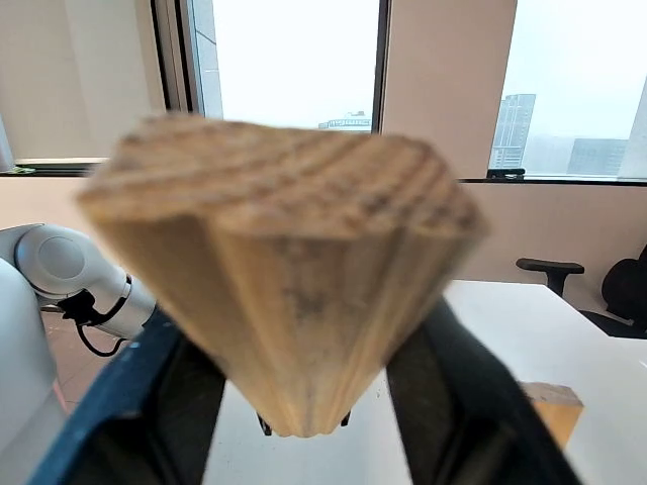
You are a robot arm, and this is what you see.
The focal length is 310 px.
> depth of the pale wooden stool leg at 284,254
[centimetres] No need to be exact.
I'd estimate 5 cm.
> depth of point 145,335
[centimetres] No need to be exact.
I'd estimate 6 cm.
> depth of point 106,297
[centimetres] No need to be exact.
I'd estimate 33 cm.
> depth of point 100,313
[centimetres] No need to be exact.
I'd estimate 34 cm.
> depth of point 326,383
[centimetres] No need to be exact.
I'd estimate 8 cm.
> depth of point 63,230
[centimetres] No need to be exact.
I'd estimate 30 cm.
